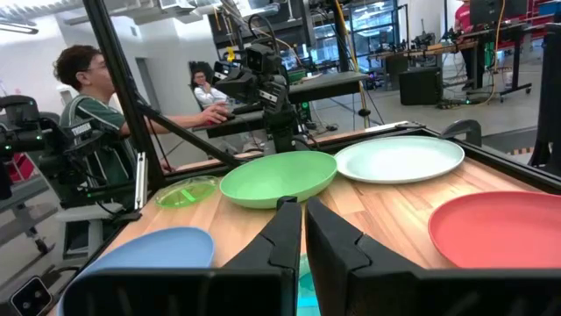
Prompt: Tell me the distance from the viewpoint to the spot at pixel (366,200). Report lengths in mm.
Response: 492 mm

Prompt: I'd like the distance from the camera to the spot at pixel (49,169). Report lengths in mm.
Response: 735 mm

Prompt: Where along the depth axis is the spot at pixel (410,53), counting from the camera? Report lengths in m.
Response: 4.632 m

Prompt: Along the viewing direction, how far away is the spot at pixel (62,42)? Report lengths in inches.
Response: 143.1 in

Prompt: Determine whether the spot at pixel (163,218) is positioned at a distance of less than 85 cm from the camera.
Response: Yes

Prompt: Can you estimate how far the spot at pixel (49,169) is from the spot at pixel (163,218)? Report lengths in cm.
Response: 40.0 cm

